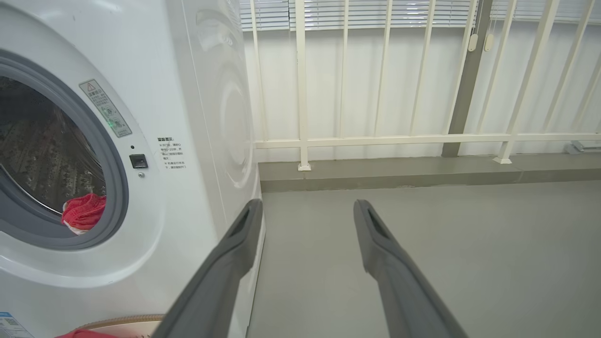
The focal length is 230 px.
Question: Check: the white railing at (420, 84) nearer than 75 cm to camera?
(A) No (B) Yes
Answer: (A) No

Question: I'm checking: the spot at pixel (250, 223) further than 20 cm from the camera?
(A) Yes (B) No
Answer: (B) No

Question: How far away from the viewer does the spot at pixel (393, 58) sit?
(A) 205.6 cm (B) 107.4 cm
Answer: (B) 107.4 cm

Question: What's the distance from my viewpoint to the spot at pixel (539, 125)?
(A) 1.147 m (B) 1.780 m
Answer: (A) 1.147 m

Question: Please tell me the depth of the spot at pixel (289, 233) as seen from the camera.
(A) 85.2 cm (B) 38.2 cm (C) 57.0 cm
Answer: (A) 85.2 cm

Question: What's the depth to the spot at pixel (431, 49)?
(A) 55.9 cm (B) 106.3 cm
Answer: (B) 106.3 cm

